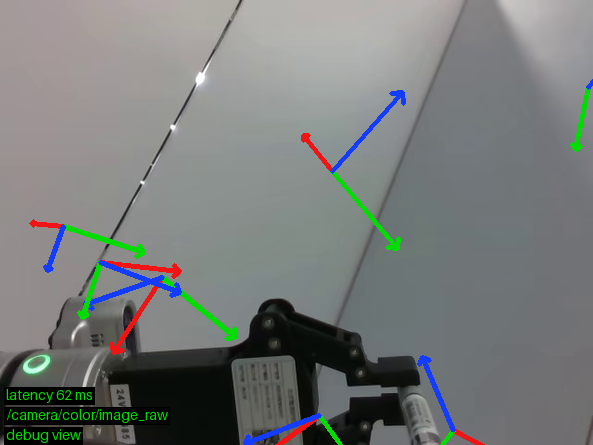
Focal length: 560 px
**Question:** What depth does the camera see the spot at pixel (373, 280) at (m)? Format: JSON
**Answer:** {"result_m": 0.840}

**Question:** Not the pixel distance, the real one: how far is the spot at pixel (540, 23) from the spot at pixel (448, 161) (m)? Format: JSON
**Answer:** {"result_m": 0.242}

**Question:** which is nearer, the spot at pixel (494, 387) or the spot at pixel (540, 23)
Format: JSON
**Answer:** {"result": "spot at pixel (494, 387)"}

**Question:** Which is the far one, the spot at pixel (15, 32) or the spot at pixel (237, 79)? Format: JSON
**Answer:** {"result": "spot at pixel (237, 79)"}

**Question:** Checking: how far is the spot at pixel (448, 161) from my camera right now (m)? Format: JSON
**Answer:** {"result_m": 0.840}

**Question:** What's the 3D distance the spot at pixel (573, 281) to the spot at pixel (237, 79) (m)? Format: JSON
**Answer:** {"result_m": 0.511}

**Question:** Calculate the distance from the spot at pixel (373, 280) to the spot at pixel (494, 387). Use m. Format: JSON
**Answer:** {"result_m": 0.272}

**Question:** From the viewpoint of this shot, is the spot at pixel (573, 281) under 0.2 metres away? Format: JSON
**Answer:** {"result": false}

